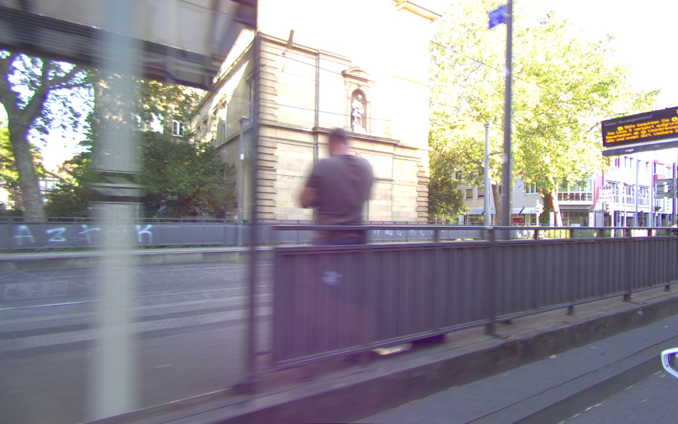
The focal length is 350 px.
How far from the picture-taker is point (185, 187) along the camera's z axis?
19232 millimetres

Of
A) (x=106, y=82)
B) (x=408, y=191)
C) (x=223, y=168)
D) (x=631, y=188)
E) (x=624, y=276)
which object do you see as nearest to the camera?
(x=106, y=82)

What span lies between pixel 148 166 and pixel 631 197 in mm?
53839

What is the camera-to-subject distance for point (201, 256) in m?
9.95

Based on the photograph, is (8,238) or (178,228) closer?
(8,238)

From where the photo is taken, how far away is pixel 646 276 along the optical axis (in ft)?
16.7

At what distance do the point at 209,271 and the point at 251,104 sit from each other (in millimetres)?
6928

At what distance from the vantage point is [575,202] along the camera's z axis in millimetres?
39296

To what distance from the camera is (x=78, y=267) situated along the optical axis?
8.38 metres

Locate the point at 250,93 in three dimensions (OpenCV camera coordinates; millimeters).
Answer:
(-535, -682, 2041)

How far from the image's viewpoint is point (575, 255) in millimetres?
4054

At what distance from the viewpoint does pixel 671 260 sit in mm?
5553

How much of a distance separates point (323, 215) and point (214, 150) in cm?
2176

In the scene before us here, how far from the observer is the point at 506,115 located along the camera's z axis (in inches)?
139

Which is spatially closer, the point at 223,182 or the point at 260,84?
the point at 260,84

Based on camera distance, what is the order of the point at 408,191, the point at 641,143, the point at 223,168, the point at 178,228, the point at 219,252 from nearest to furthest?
the point at 641,143, the point at 219,252, the point at 178,228, the point at 223,168, the point at 408,191

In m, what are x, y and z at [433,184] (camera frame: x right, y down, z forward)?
(10.63, -3.30, 40.06)

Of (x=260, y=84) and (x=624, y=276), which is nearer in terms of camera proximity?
(x=260, y=84)

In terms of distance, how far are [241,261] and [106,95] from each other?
28.5 feet

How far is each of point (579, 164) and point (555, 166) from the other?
199 centimetres

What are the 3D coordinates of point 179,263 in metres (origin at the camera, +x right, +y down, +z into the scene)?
(-4.27, 1.25, 9.18)

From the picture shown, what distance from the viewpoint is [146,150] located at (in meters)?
20.6

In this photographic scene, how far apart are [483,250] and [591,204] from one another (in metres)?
44.5
